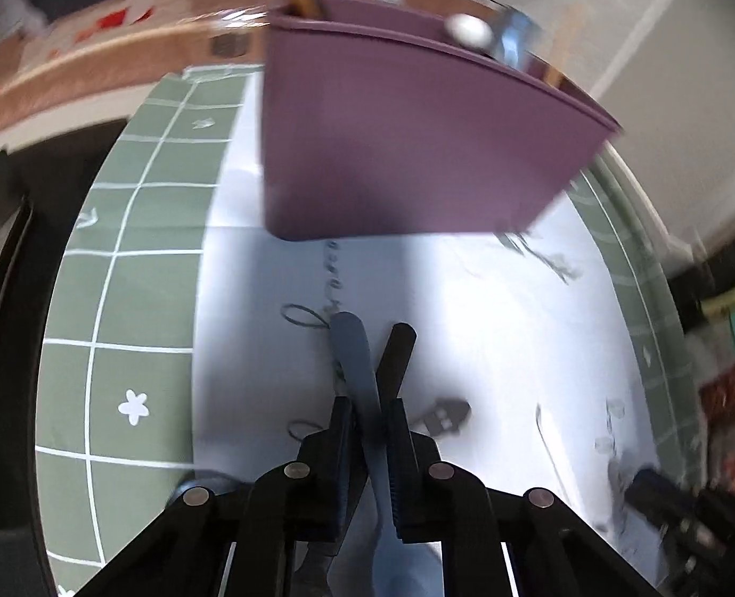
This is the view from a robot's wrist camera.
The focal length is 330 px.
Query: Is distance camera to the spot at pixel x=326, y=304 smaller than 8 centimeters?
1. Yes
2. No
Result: 2. No
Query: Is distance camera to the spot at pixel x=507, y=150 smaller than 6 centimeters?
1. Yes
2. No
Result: 2. No
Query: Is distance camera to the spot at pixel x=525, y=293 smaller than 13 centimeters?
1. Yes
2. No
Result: 2. No
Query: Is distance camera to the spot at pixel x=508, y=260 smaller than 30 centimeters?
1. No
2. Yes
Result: 2. Yes
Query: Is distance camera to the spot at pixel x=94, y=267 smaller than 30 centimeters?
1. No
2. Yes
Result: 2. Yes
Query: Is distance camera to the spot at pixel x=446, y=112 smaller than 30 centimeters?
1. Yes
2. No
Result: 1. Yes
